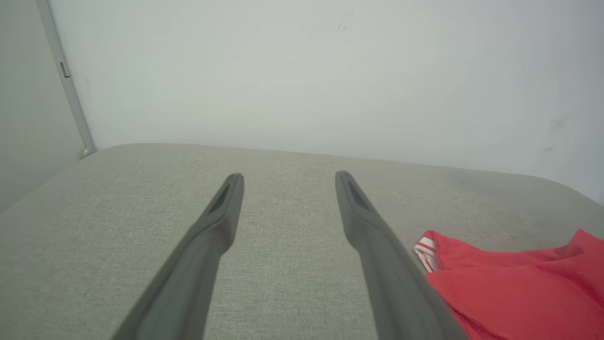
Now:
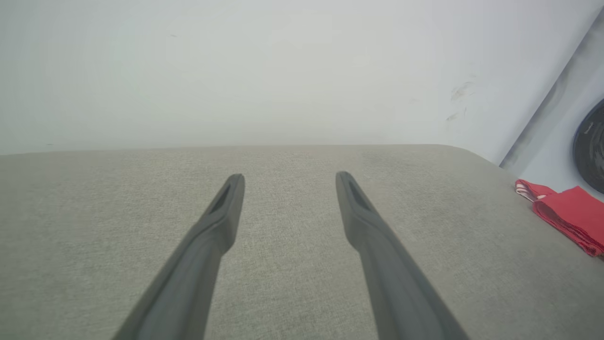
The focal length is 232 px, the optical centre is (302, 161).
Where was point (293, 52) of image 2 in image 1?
[387, 79]
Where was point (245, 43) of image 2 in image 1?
[347, 71]
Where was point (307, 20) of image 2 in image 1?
[403, 52]
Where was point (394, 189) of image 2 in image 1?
[483, 208]
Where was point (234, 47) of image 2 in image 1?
[338, 75]
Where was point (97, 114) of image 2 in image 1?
[227, 122]
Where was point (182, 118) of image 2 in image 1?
[287, 130]
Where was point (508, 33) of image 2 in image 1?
out of view
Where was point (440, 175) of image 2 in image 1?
[532, 203]
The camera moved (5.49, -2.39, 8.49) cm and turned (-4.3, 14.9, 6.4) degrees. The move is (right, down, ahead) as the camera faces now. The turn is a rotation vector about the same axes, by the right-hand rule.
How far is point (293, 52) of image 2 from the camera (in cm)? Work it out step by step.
In image 1: (387, 79)
Lens distortion: small
With the camera's turn undone = (387, 79) rotated by (4.3, -14.9, -6.4) degrees = (315, 58)
Shift in x = 315 - 293 = 22 px
Pixels from centre = 315 - 302 = 13 px
Depth = (focal length * move right - pixels from centre * move ahead) / shift = (232 * 5.49 - 13 * 8.49) / 22 = (1273.68 - 110.37) / 22 = 1163.31 / 22 = 52.9 cm
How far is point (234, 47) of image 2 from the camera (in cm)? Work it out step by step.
In image 1: (338, 75)
Lens distortion: small
With the camera's turn undone = (338, 75) rotated by (4.3, -14.9, -6.4) degrees = (266, 54)
Shift in x = 266 - 234 = 32 px
Pixels from centre = 266 - 302 = -36 px
Depth = (focal length * move right - pixels from centre * move ahead) / shift = (232 * 5.49 - (-36) * 8.49) / 32 = (1273.68 - (-305.64)) / 32 = 1579.32 / 32 = 49.4 cm
